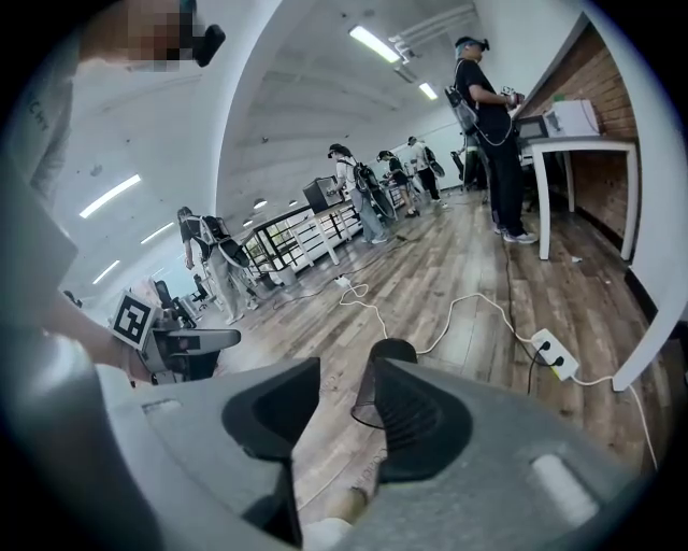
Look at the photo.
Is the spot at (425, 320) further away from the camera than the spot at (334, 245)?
No.
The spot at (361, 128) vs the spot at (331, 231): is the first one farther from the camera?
Yes.
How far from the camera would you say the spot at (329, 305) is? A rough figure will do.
1.4 m.
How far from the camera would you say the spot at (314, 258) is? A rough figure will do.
3.0 m.
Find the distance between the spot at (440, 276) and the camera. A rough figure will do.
1.1 m.
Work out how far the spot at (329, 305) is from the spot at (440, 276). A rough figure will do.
0.9 m.
